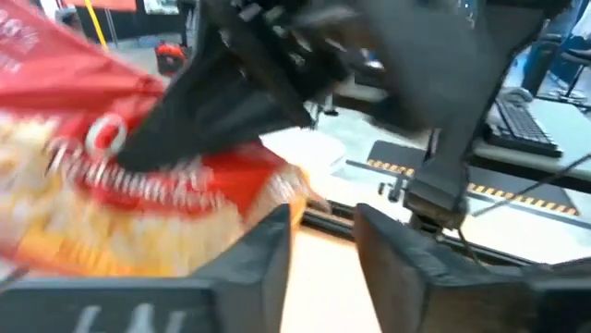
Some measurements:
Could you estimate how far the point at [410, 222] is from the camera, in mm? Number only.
503
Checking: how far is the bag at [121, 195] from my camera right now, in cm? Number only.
12.9
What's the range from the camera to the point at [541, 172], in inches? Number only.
26.7
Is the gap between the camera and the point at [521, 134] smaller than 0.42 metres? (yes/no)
no
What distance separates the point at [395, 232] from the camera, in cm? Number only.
8.1
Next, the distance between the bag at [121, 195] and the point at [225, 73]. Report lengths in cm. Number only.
7.0
